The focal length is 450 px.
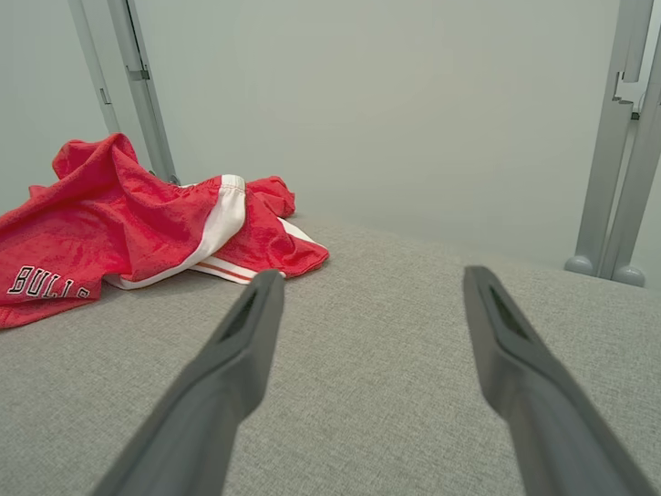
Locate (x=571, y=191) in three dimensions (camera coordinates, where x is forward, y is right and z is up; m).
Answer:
(0.631, 0.347, 0.081)

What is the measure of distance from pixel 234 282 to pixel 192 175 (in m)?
0.809

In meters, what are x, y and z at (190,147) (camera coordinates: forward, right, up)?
(1.108, -0.339, 0.244)

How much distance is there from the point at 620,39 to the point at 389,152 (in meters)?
0.373

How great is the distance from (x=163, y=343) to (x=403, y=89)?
0.557 meters

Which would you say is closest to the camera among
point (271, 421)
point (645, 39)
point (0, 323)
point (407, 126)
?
point (271, 421)

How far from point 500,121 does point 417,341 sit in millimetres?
464

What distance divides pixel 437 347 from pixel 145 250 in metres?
0.253

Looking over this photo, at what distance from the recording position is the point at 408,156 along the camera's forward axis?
30.14 inches

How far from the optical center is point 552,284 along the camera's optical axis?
369mm

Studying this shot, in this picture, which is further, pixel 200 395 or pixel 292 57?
pixel 292 57

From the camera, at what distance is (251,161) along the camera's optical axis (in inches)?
39.47

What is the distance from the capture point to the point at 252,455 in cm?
24.5

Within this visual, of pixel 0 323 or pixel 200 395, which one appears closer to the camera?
pixel 200 395

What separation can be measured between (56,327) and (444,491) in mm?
326

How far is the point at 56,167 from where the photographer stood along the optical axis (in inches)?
17.87

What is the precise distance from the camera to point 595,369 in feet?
0.889

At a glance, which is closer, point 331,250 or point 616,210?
point 331,250

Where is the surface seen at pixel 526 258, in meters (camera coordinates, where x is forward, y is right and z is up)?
(0.715, 0.317, -0.017)

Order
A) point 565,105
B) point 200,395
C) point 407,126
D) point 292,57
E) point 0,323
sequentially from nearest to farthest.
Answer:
point 200,395 < point 0,323 < point 565,105 < point 407,126 < point 292,57

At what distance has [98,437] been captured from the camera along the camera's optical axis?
27.0 centimetres

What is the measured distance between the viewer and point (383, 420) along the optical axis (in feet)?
0.831

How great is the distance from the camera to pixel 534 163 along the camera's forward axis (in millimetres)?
645
